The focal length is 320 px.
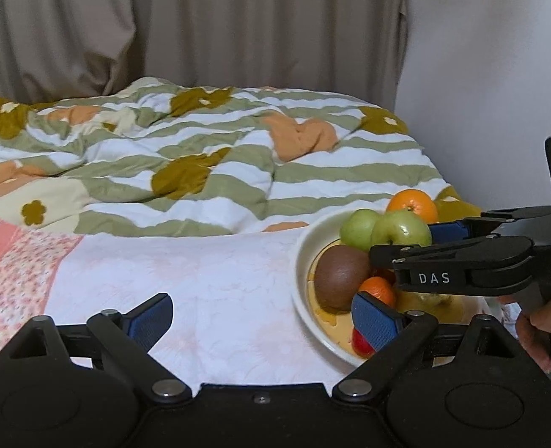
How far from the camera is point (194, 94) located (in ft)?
3.469

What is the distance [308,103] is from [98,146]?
2.423 ft

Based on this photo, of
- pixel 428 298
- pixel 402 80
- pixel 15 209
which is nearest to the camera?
pixel 428 298

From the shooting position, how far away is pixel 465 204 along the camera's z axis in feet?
1.855

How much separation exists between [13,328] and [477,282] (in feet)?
1.304

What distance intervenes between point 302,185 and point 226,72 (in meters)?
0.807

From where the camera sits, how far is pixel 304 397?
0.060m

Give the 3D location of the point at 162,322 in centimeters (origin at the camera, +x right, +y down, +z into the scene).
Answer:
(-4.9, 4.3, 12.7)

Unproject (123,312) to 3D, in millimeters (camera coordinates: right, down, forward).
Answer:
(-145, 85, 270)

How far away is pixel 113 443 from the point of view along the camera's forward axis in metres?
0.040

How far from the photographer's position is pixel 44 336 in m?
0.074

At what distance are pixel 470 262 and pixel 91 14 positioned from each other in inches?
52.42

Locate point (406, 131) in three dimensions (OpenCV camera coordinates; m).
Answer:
(0.468, -0.327, 1.028)

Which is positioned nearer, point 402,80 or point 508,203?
point 508,203

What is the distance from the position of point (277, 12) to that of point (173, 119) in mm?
630

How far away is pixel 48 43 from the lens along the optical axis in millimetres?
865

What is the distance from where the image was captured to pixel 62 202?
0.611m

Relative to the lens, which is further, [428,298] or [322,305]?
[322,305]

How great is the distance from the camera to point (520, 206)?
2.192 feet

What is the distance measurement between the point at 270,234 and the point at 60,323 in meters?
0.261

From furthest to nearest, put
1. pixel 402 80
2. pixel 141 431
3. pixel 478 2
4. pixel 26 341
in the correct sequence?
pixel 402 80, pixel 478 2, pixel 26 341, pixel 141 431

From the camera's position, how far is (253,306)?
29.0 cm
